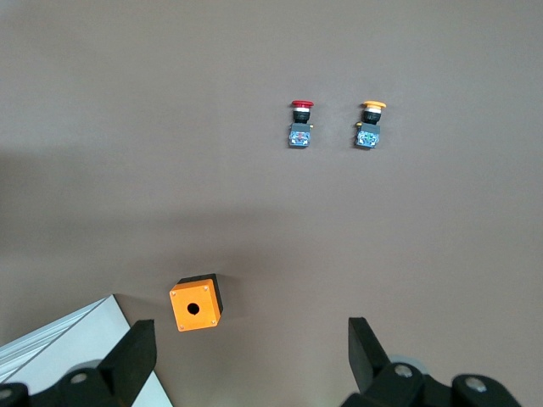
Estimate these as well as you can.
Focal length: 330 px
Prompt: what is distance of the spot at <325, 287> to the camera
(in mm)
Response: Approximately 630 millimetres.

Prompt: Need depth of the spot at <145, 74> from the camera. (in mm)
Response: About 585 millimetres.

Prompt: Which is closest to the camera between the spot at <478, 49> and the spot at <155, 307>?
Response: The spot at <478, 49> is closest.

Prompt: I'd like the distance from the camera to the spot at <298, 149>. (in mm)
Response: The depth is 594 millimetres.

Prompt: Tell me the distance between the spot at <214, 76> and the spot at <478, 49>. (in mm)
Response: It comes to 459 millimetres.

